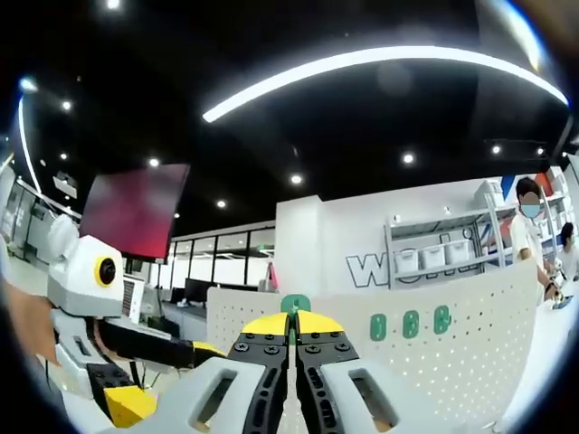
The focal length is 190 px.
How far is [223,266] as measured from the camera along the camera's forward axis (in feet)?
13.96

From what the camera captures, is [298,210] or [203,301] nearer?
[203,301]

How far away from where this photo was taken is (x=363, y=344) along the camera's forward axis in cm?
23.7

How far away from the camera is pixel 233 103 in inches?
53.56

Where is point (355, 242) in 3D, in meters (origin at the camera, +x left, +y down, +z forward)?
(-0.922, 0.275, 2.667)

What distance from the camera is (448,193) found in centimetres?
222.0

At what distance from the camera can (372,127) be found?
2078mm

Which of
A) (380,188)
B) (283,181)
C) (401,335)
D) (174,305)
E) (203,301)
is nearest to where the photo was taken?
(401,335)

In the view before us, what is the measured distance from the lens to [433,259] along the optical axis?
65.17 inches

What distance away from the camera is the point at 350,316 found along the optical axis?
0.26 metres

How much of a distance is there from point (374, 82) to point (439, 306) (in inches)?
87.09

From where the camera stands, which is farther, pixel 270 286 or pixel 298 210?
pixel 298 210

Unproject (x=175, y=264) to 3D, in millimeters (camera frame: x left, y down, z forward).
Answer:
(3628, 1266, 5078)

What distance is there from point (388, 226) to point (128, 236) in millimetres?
2165

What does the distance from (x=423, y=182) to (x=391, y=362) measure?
10.189 ft

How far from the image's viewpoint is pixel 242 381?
0.142ft

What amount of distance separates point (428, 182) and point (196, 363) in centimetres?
332.2

